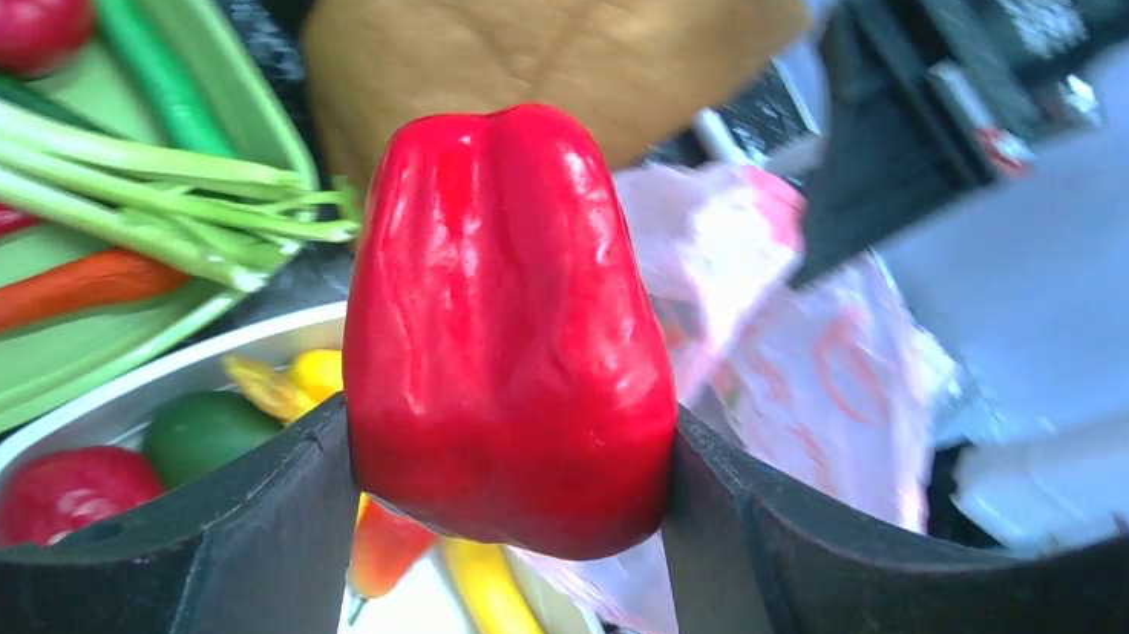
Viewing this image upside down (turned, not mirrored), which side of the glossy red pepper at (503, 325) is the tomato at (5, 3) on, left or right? right
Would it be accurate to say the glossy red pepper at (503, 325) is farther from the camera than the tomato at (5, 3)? no
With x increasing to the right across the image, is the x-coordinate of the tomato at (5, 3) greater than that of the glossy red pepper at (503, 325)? no
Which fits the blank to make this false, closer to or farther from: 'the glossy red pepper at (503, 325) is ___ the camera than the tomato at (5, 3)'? farther from
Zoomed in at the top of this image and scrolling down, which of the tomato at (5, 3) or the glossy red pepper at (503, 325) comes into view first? the tomato
